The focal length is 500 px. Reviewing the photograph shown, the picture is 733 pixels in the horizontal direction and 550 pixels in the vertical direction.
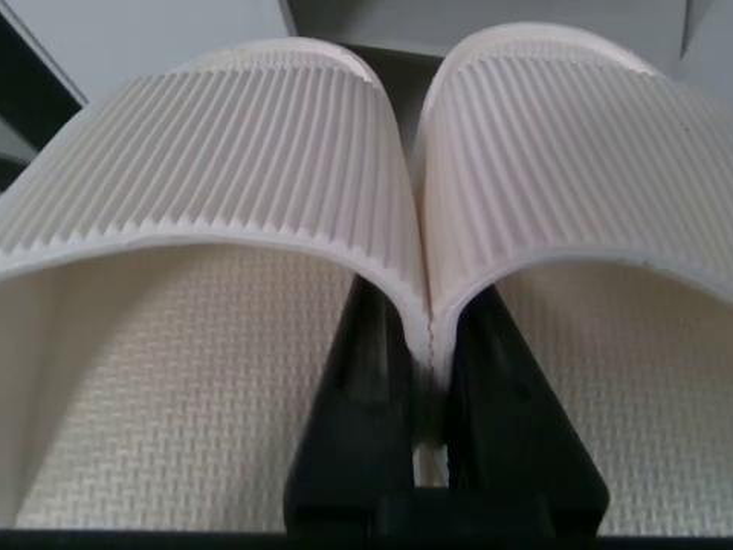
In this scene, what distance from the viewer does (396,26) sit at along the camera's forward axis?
0.396m

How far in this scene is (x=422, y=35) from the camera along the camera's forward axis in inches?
15.33

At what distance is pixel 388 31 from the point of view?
39.6 centimetres

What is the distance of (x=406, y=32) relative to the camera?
0.393 m

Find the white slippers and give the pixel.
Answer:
(187, 199)
